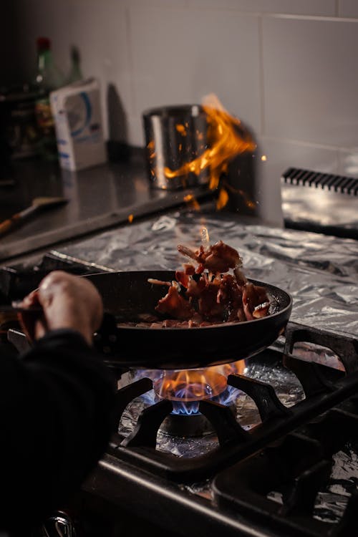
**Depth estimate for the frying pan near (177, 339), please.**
About 169.4cm from the camera.

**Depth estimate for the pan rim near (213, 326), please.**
About 169.9cm from the camera.

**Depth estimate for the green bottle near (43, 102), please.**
About 286.5cm from the camera.

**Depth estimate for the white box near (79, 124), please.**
About 275.1cm from the camera.

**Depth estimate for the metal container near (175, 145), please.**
About 250.4cm from the camera.

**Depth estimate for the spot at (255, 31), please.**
About 244.0cm from the camera.

